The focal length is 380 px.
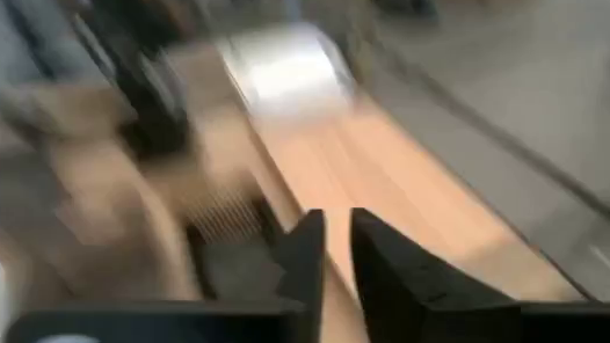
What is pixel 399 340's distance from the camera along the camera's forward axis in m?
0.069

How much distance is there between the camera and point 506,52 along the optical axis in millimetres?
2493

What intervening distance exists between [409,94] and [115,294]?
2.035m

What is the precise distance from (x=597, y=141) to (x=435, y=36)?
4.311 ft

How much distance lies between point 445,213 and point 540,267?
0.355ft

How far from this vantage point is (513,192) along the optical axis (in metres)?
1.614

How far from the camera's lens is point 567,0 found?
3.073 metres

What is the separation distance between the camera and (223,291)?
435 millimetres

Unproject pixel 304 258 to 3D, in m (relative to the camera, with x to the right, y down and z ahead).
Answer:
(0.000, 0.017, 0.073)

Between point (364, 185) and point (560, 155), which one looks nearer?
point (364, 185)

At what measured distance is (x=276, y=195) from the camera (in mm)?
540

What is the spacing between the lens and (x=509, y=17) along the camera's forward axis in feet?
9.431

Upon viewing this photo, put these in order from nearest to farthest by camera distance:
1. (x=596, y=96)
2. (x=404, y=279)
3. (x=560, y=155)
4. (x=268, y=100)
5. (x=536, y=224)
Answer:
(x=404, y=279) → (x=268, y=100) → (x=536, y=224) → (x=560, y=155) → (x=596, y=96)

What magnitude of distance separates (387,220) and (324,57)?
0.363 meters

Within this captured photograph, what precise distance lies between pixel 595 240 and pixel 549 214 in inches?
6.66

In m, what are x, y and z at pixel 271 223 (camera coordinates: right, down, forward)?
(-0.044, 0.069, 0.504)

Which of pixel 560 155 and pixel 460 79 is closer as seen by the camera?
pixel 560 155

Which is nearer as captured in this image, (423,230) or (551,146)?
(423,230)

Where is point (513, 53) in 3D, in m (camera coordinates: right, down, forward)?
(1.389, -0.786, 2.477)

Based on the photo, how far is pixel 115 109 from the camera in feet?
2.196

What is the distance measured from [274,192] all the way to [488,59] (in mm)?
2384

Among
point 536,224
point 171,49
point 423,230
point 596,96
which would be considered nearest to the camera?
point 423,230

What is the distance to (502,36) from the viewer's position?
8.725 feet
